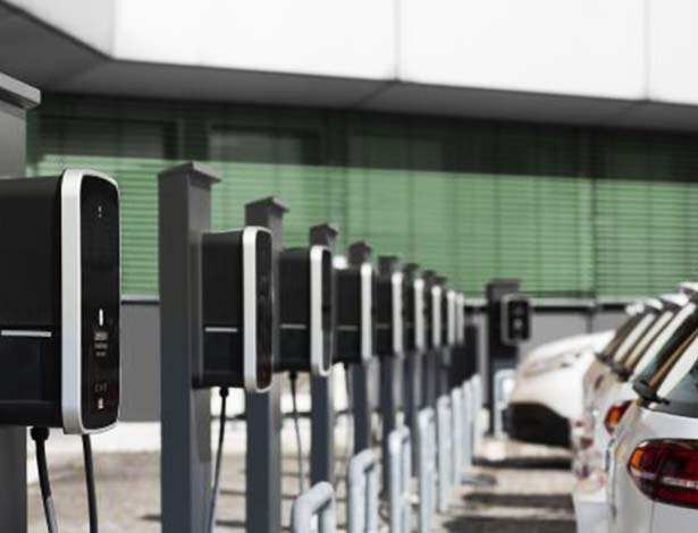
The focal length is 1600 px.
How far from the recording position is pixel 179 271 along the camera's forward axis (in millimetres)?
5301

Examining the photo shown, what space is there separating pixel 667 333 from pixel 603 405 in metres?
0.63

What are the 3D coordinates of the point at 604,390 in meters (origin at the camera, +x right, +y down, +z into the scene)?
(1.24, 0.60, 7.79)

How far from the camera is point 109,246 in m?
3.54

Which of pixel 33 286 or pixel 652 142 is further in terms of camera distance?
pixel 652 142

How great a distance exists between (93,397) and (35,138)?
51.4 ft

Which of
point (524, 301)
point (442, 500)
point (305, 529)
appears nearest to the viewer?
point (305, 529)

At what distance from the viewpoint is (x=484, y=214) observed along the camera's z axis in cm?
2166

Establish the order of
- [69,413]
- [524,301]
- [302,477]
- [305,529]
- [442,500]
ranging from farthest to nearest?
[524,301] → [442,500] → [302,477] → [305,529] → [69,413]

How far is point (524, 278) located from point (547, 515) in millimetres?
11002

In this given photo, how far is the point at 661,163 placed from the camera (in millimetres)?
22781

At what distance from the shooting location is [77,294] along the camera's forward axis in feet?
11.1

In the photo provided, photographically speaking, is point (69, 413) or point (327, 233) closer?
point (69, 413)

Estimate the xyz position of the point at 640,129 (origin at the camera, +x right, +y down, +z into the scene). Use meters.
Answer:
(4.11, -1.93, 22.62)

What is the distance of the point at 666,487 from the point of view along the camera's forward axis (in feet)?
13.9

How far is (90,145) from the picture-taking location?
19.1 meters

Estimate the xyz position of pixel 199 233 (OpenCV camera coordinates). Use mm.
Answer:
(-501, -112, 5363)

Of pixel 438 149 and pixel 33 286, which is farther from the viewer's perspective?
pixel 438 149

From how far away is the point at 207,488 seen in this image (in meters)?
5.23

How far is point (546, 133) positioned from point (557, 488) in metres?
9.88

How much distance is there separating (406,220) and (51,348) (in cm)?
1768

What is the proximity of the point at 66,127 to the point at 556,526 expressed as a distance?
10291mm

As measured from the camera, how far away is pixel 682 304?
24.1 ft
